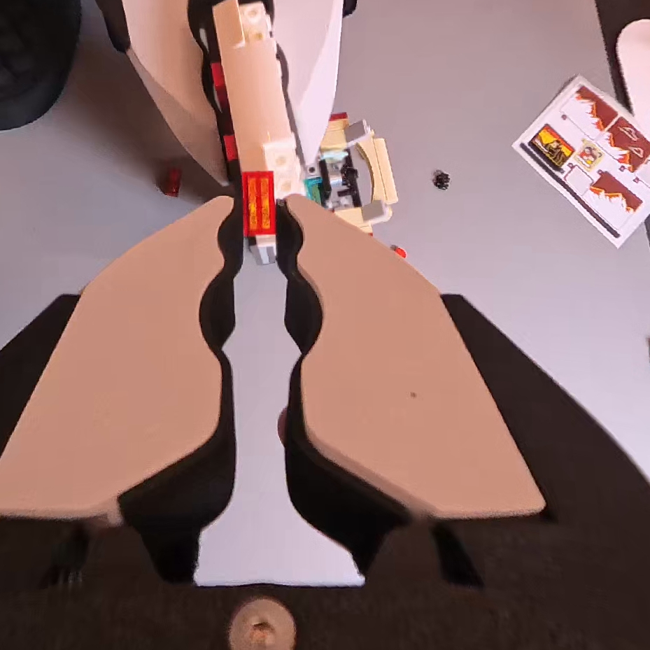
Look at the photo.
(1) between the sticker sheet @ x=591, y=157 and the build @ x=351, y=171 which is further from camera
Solution: sticker sheet
(2) Which is at a greater distance from the camera, the point at x=97, y=344 or the point at x=619, y=164?
Solution: point at x=619, y=164
(3) Between the point at x=432, y=526 and the point at x=273, y=322, which is nearer the lens?
Solution: point at x=432, y=526
(4) Compute the depth of the point at x=353, y=517 in camera coordinates. (in cm) Number only.
Solution: 8
(5) Need depth of the point at x=607, y=350 from the camera. (in cm) Number only.
Solution: 39
(6) Distance between the point at x=353, y=517 and the sticker sheet @ x=591, y=157 please
(in cm) Number only.
Solution: 40
(7) Estimate, in the real 3D scene, the distance from the build @ x=351, y=171 to the point at x=607, y=350. (in cm) Number only.
Solution: 22
